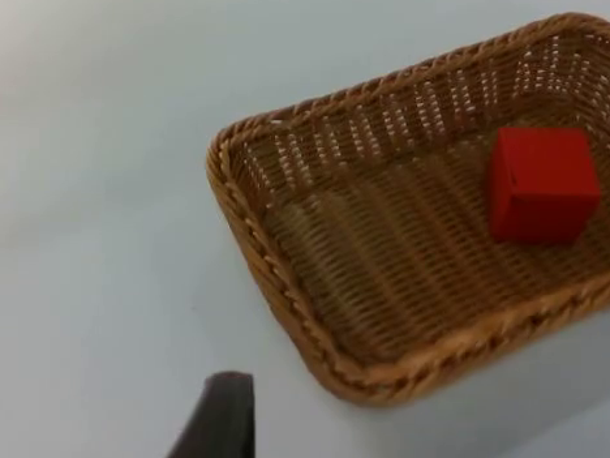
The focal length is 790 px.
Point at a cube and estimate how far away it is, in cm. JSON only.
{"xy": [541, 184], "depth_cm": 44.2}
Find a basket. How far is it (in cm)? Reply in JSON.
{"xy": [262, 256], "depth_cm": 42.6}
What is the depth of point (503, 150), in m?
0.46
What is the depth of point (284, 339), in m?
0.46
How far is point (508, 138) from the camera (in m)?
0.46
